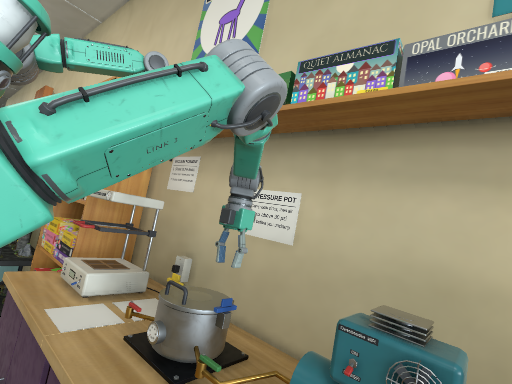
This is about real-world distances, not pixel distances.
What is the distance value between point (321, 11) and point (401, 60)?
0.539m

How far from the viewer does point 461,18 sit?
33.01 inches

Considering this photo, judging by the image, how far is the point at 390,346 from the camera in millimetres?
514

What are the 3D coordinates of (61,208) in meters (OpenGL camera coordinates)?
(-1.440, -0.122, -2.071)

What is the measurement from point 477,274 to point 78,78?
4163 millimetres

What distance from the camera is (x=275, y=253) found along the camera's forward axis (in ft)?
3.593

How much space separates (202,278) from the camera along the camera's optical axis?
1330mm

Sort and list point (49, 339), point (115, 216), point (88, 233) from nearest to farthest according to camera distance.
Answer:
point (49, 339)
point (88, 233)
point (115, 216)

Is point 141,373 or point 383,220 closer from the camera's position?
point 141,373

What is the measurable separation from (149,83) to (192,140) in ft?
0.263

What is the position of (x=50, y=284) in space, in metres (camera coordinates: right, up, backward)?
(-0.888, -0.400, -1.209)

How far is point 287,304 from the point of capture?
101.9cm

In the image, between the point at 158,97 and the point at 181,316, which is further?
the point at 181,316

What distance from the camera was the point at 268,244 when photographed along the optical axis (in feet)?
3.691

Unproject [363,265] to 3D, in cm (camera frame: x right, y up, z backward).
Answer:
(33.7, -23.1, -87.8)

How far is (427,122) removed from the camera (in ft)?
2.751

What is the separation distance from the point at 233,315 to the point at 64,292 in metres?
0.701

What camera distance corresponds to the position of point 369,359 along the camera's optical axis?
0.531m

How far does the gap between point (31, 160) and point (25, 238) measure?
346.8 centimetres

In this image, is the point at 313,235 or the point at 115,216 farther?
the point at 115,216

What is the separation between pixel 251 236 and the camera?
1189 mm

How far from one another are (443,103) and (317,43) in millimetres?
639

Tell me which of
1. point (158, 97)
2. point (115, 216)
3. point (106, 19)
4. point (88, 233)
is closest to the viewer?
point (158, 97)
